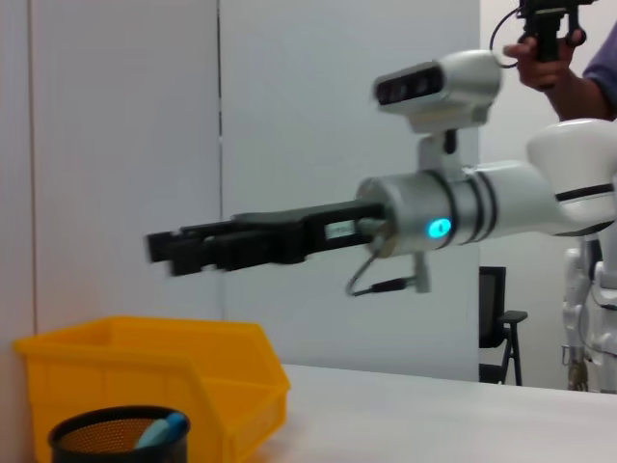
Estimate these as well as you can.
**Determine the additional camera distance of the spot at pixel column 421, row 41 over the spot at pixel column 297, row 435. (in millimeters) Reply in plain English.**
I'd say 252 millimeters.

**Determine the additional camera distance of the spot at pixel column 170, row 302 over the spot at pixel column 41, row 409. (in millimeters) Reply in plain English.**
I'd say 266 millimeters.

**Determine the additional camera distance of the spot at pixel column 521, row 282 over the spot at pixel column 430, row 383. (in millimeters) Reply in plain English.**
I'd say 1869 millimeters.

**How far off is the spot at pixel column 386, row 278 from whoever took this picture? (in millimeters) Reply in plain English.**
It's about 881 millimeters away.

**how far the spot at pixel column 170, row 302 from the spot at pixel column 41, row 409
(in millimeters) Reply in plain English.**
The distance is about 279 millimeters.

